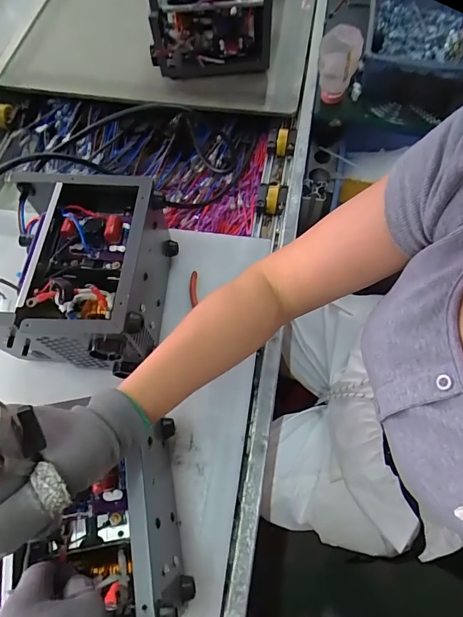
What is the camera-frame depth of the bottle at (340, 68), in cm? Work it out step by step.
Edges: (344, 24), (331, 104)
Real size across the line of sight ≈ 13.8 cm
Size in pixels = √((344 − 331)² + (104 − 24)²) = 81 px
Focal length ≈ 400 px
Distance from the camera = focal length × real size ÷ size in pixels = 400 × 13.8 ÷ 81 = 68.1 cm
